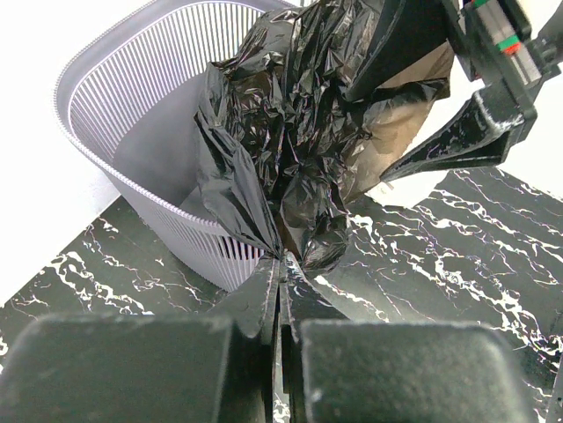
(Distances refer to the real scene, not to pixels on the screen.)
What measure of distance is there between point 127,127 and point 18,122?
0.361 feet

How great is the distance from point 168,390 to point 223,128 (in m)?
0.225

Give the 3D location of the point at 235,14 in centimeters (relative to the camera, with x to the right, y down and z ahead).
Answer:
(-5.4, -22.7, 38.6)

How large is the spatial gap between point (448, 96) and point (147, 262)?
45.4 cm

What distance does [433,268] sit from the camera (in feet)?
1.805

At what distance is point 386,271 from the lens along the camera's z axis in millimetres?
542

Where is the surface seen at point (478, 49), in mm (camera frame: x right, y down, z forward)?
(93, -78, 162)

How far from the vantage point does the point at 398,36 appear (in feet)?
0.700

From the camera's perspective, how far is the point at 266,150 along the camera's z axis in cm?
27.8

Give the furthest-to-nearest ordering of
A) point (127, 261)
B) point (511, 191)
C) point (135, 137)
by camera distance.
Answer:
point (511, 191), point (127, 261), point (135, 137)

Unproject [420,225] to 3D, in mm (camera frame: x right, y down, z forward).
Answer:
(234, 18, 583)

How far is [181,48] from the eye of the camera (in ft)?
1.272

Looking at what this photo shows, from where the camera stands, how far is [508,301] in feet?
1.752

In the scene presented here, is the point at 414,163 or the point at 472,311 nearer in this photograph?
the point at 414,163

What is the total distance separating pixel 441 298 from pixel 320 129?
385 millimetres

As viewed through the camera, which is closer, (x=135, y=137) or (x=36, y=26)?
(x=36, y=26)

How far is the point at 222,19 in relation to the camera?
0.388 meters

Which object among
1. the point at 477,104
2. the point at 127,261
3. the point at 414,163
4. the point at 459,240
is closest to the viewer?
the point at 477,104

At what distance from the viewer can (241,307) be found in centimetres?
8.6

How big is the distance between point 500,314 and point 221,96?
52.3 centimetres

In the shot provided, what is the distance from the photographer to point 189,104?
0.452 meters

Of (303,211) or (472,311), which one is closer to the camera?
(303,211)

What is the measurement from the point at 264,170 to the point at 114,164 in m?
0.199
